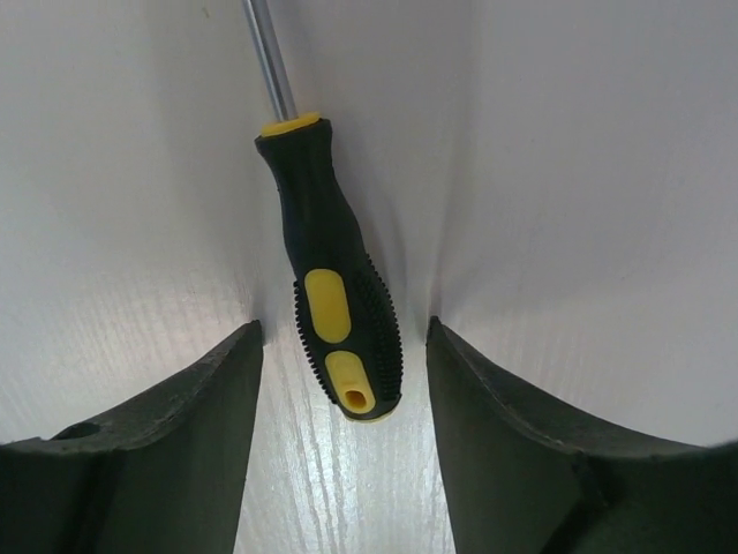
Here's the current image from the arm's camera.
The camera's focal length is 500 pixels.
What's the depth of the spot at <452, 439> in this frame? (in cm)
11.3
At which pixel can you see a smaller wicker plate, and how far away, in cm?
Not found.
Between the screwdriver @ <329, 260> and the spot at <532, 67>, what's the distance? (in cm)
6.8
